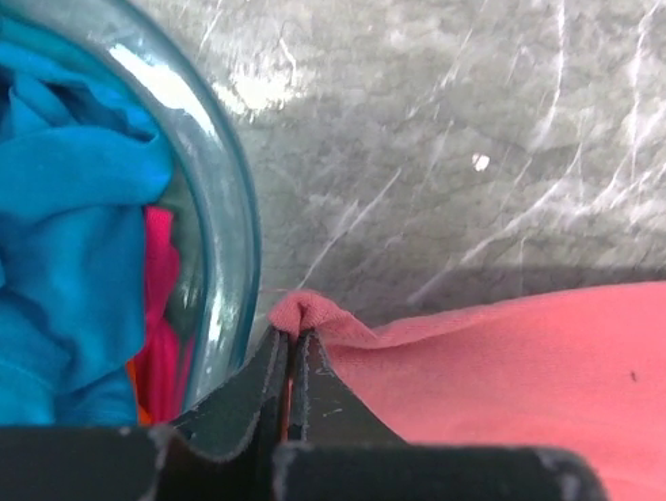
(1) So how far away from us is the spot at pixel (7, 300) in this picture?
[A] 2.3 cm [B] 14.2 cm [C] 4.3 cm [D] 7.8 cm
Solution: B
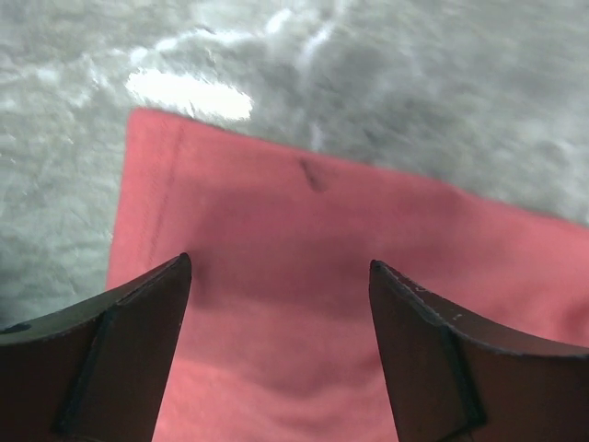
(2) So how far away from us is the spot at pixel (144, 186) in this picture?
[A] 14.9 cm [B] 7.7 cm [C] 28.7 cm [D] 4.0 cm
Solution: A
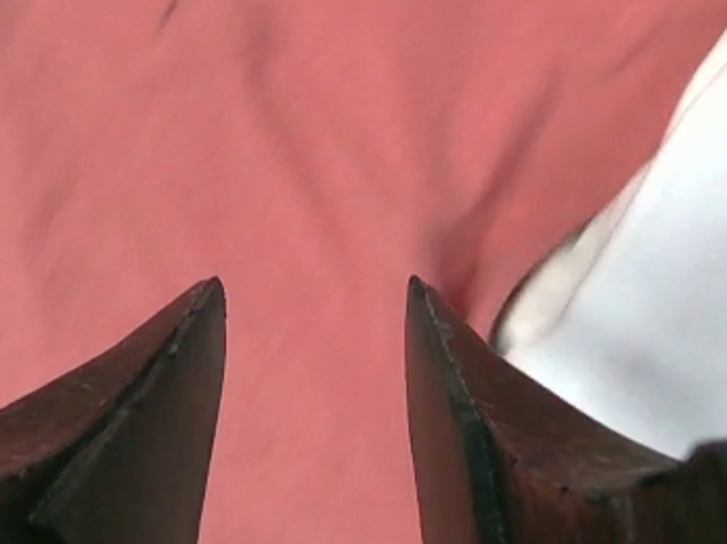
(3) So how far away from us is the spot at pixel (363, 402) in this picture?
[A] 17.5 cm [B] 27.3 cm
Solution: B
